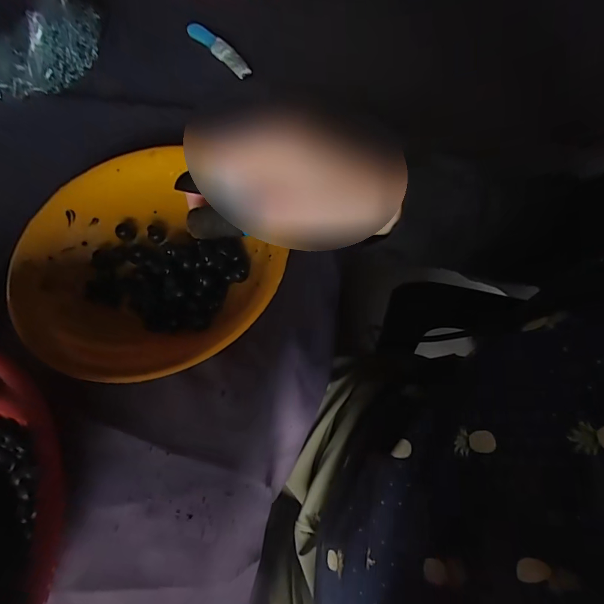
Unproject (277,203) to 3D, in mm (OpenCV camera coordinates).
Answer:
(-14, -56, 238)

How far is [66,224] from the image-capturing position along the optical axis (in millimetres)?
411

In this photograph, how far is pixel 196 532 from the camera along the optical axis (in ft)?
0.98

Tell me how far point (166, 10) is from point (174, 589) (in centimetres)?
72.8

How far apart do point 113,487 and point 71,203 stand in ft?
0.88

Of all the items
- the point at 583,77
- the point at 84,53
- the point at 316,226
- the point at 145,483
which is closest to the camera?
the point at 316,226

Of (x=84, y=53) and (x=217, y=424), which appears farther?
(x=84, y=53)

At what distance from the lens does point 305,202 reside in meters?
0.24

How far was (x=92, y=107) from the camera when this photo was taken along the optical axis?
55.9cm

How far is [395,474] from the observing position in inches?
11.24

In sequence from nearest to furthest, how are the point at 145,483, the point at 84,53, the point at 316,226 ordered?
the point at 316,226 → the point at 145,483 → the point at 84,53

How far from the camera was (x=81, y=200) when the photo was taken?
1.368ft

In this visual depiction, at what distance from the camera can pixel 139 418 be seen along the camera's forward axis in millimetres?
338

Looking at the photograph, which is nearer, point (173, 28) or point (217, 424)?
point (217, 424)

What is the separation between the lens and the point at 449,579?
23.1 cm

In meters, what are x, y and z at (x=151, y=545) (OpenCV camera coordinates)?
(-0.106, 0.170, 0.295)

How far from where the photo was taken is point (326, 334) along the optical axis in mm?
402

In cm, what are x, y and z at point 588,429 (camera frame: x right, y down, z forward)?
(13.5, 6.0, 19.9)

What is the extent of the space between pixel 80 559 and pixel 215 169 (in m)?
0.28

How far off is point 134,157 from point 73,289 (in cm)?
14.8

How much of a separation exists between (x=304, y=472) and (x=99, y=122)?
1.703 ft

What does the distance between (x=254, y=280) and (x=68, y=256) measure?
18.6 cm

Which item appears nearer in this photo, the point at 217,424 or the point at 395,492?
the point at 395,492
